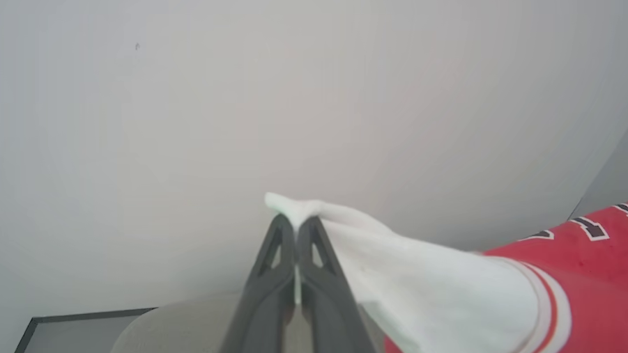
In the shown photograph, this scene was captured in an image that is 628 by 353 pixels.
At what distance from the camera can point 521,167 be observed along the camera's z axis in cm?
61.2

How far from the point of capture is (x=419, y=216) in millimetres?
690

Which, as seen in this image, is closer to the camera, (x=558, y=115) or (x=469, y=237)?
(x=558, y=115)

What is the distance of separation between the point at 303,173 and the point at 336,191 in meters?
0.080

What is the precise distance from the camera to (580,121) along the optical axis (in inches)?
21.37

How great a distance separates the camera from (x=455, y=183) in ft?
2.063

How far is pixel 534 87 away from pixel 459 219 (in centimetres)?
31.1

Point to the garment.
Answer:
(624, 287)

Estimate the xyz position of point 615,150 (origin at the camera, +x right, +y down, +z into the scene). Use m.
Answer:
(0.528, -0.046, 0.598)

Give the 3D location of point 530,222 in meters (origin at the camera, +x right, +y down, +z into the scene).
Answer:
(0.459, 0.097, 0.736)

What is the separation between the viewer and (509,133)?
1.812 feet

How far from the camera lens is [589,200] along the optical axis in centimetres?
69.9

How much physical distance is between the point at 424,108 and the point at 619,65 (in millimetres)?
273

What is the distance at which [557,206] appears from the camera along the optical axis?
703mm

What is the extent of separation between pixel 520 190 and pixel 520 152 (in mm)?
108

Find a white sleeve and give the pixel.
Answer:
(414,272)

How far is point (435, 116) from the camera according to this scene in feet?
1.688
